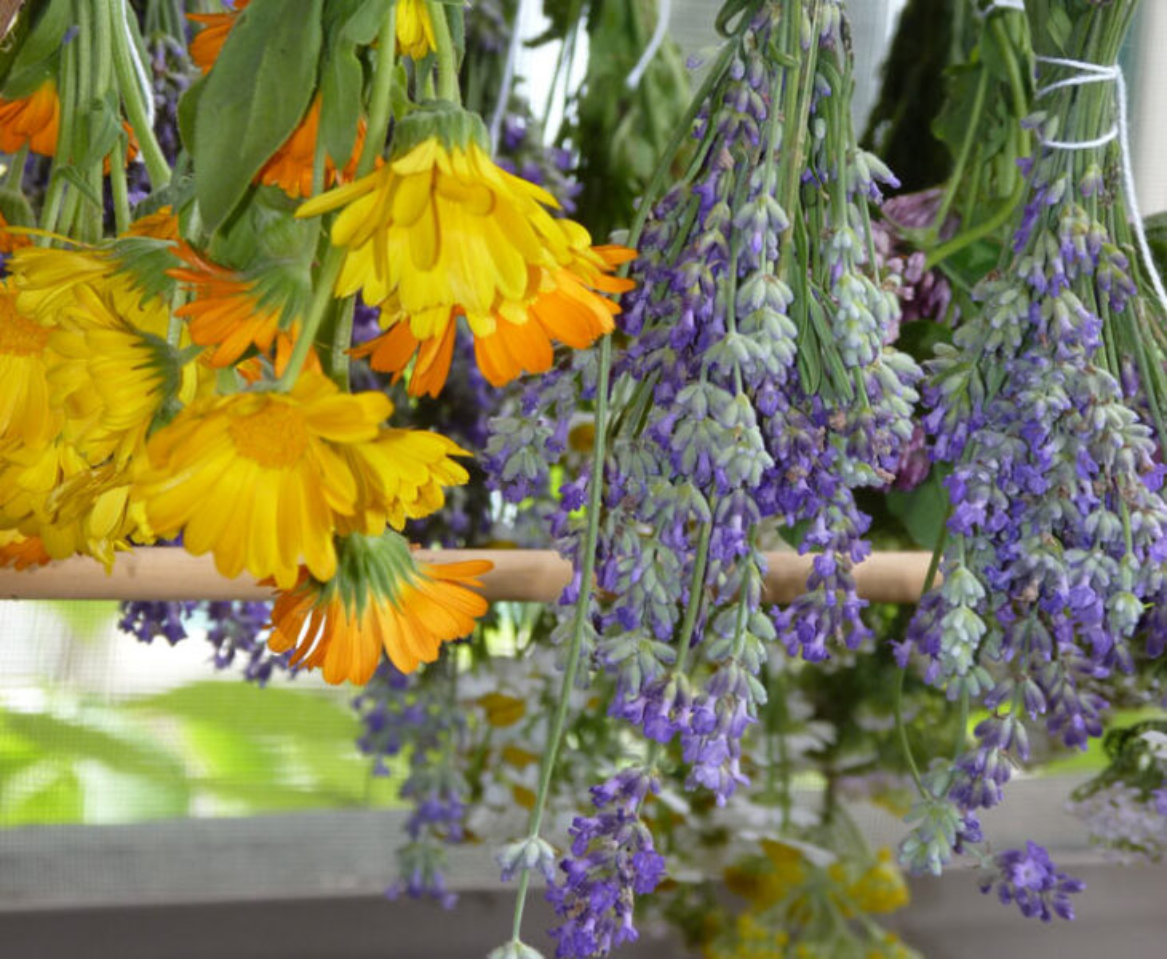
Along the viewing direction, how far away is pixel x=947, y=422 in inches? -> 19.6 in
What's the spatial distance between the calendula flower at pixel x=466, y=256 and the flower center at pixel x=272, y=435 in inches? -> 2.0 in
Which is at less depth: the green stem at pixel x=595, y=491 or the calendula flower at pixel x=466, y=256? -> the calendula flower
How far from the camera would you say the flower center at pixel x=272, y=435 is in inches? -> 13.7 in
Estimate, in the real 3D scene, the distance from pixel x=841, y=71 to the green stem at pixel x=595, y=491. Measure in inches. -> 4.9 in
how far between pixel x=178, y=505 and pixel x=947, y=422
Measure in inches. -> 9.1 in
